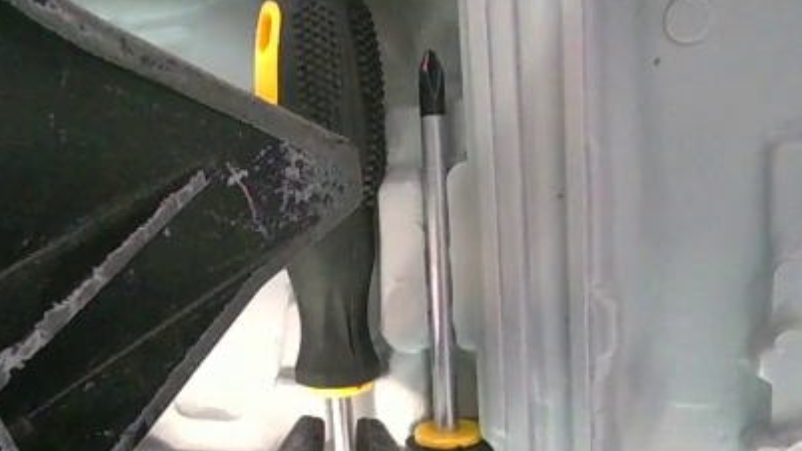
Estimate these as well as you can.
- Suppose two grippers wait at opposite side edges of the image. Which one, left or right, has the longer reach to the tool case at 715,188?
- Left.
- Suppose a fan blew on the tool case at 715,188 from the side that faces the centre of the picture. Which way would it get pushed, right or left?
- Right.
